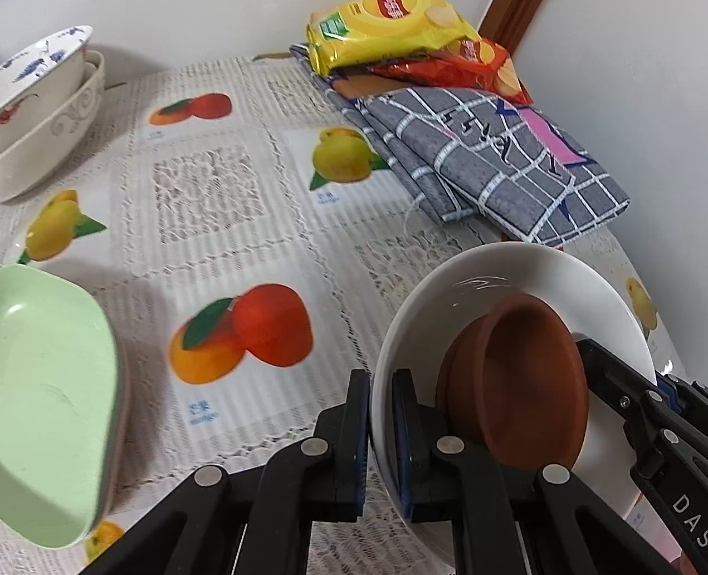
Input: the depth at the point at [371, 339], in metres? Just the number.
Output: 0.203
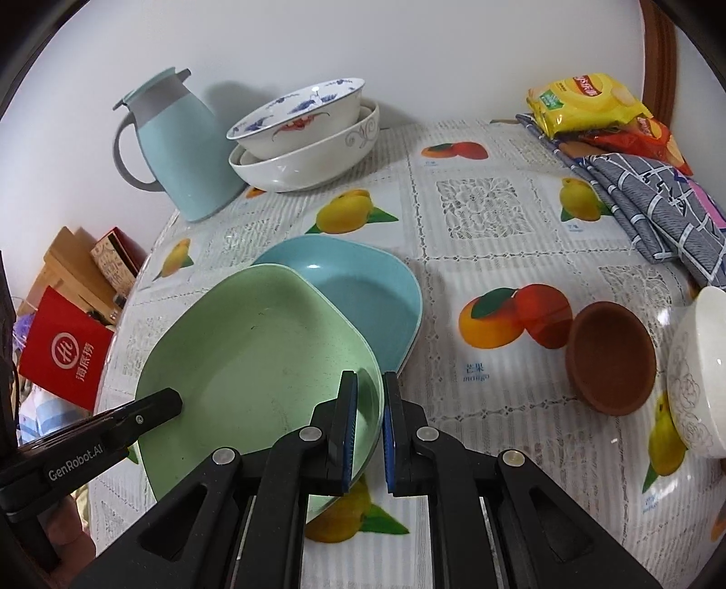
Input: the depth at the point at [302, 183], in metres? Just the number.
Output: 0.271
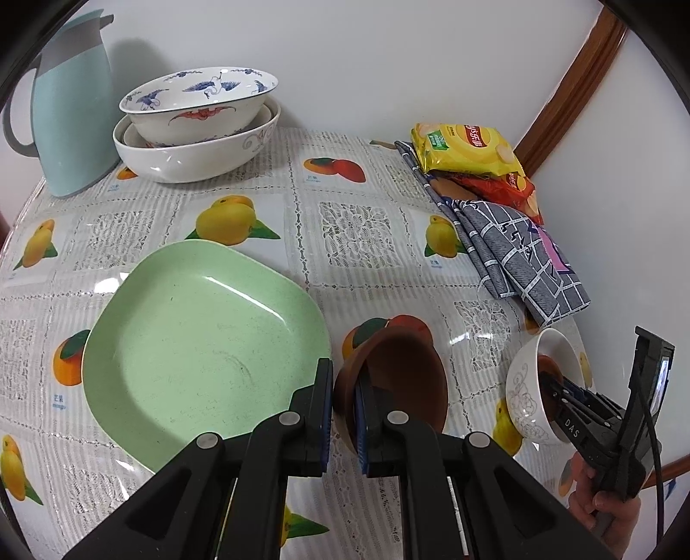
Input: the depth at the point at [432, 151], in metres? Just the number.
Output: 0.328
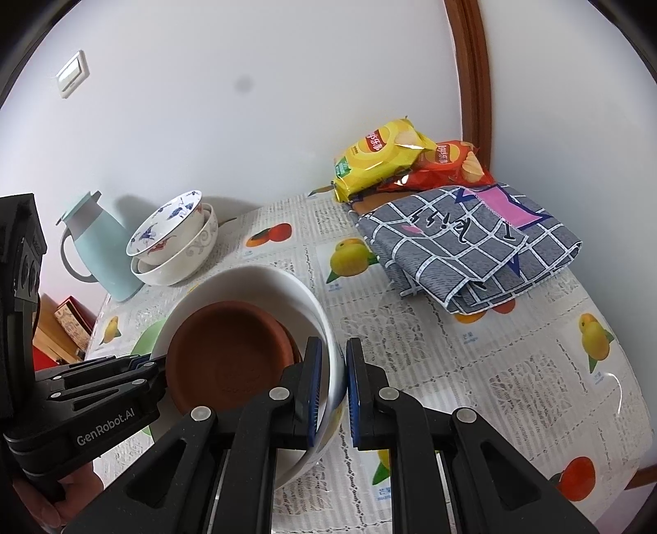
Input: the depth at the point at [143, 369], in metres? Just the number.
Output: 0.101
